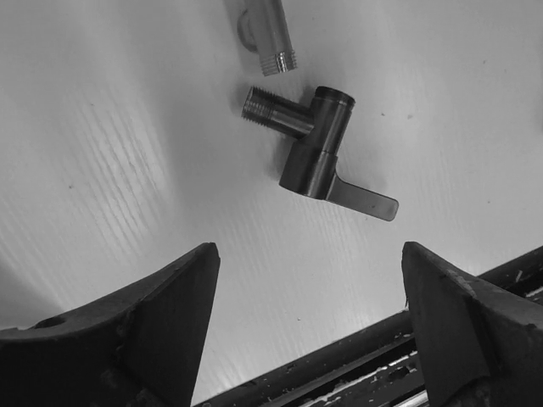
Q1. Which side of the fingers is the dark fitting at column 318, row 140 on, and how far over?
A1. right by 0.5 cm

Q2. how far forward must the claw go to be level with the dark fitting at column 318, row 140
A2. 8.5 cm

